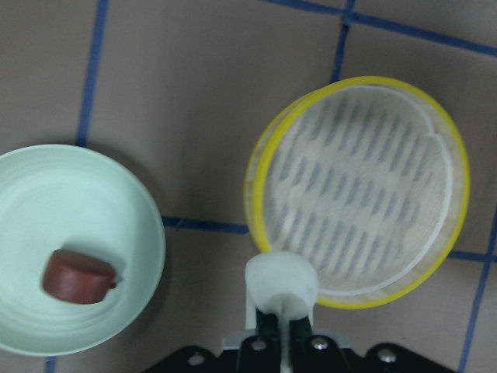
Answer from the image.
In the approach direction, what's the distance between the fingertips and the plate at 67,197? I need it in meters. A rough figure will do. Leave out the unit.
0.17
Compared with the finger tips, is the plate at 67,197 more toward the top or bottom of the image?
top
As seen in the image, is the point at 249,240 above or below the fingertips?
above
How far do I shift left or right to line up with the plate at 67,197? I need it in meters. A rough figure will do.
left by 0.18
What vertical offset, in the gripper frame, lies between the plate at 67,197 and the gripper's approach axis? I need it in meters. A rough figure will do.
up by 0.03
